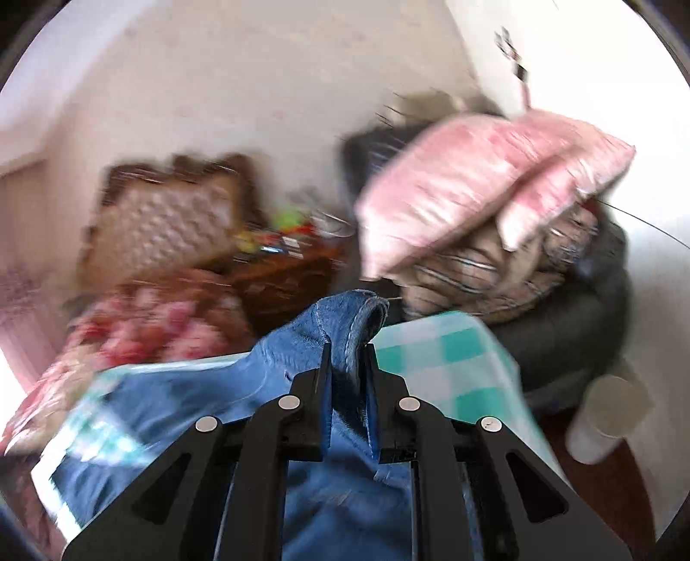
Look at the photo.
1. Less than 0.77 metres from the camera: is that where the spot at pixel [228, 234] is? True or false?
False
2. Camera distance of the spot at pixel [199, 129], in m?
1.172 metres
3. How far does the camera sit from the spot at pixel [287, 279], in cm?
106.9 centimetres
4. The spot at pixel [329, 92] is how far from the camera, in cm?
108.4 centimetres
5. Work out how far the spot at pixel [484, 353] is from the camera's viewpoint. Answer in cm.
30.3 centimetres
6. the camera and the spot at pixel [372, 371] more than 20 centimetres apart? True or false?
False
